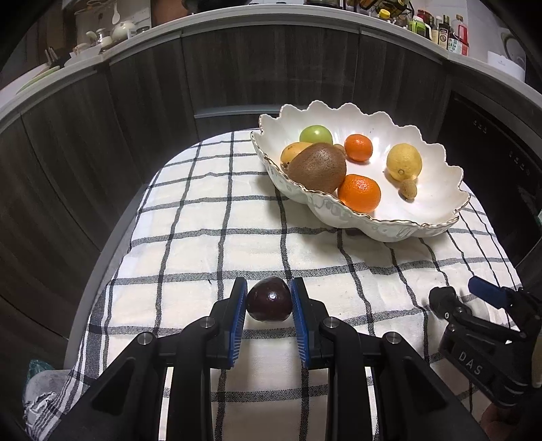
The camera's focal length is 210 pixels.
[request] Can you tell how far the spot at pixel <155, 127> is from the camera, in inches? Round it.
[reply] 28 in, roughly.
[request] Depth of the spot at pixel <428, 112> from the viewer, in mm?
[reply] Around 546 mm.
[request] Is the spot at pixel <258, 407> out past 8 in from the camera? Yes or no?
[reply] No
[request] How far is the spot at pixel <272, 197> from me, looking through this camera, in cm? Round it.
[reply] It's roughly 25 cm from the lens.
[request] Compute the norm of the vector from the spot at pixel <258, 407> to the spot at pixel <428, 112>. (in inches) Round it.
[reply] Just about 39 in.
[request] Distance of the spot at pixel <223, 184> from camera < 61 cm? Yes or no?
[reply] Yes
